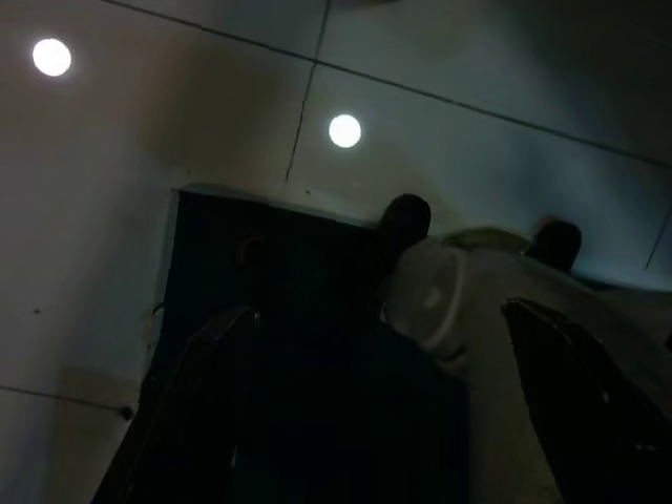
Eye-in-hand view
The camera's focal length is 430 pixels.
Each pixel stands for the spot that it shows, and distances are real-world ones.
What is the Euclidean distance between the point at (63, 401) and the point at (35, 42)? Round it.
around 20 inches

Distance from the point at (630, 277) to the point at (190, 184)? Round it.
around 26 inches

Depth reading at the point at (128, 378)? Round it.
around 24 inches

For this image, determine the depth of the point at (190, 184). Round it.
around 23 inches

How far does the camera sit from the point at (161, 266)? Round it.
around 24 inches

Range to the point at (630, 277)? Round it.
around 26 inches

How far off is the point at (63, 401) from whoever took this picture? Round it.
around 25 inches

Determine the distance from the point at (478, 120) to the point at (161, 266). Round it.
around 19 inches

